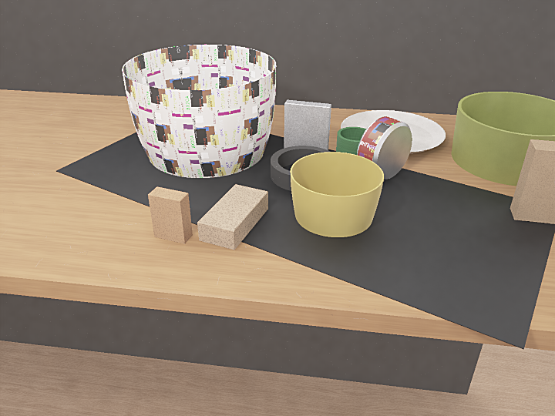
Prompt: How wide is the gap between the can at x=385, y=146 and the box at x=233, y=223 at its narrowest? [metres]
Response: 0.141

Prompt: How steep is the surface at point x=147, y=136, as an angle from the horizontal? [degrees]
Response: 81

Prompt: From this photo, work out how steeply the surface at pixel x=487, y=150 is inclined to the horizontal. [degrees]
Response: 87

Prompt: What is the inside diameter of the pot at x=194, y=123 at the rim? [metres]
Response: 0.214

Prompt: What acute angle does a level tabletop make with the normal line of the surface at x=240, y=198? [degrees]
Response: 90

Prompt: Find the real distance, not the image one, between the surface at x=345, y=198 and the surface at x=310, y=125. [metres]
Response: 0.217

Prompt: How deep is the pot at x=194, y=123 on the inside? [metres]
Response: 0.132

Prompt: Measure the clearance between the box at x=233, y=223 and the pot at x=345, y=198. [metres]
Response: 0.031

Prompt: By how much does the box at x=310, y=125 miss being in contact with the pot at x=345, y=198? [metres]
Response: 0.098

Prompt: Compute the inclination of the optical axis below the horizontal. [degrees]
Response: 32

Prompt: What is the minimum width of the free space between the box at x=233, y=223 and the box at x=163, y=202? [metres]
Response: 0.013

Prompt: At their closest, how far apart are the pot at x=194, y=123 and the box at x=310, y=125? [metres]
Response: 0.015

